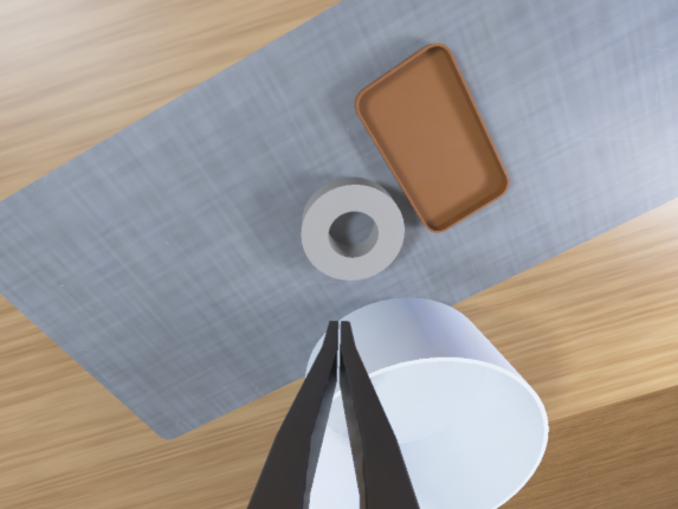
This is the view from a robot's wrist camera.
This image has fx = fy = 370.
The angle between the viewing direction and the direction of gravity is 27 deg.
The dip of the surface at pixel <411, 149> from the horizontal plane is 0 deg.
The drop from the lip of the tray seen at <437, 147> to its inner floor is 0.008 m.
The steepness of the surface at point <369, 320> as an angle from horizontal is 83 deg.
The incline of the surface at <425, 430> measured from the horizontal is 1 deg.
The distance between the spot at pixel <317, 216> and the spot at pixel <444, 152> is 0.091 m.
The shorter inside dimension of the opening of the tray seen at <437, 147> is 0.059 m.
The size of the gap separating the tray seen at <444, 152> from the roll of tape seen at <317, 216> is 0.009 m.
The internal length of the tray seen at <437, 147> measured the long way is 0.102 m.
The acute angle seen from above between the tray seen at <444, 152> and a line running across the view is 57 deg.
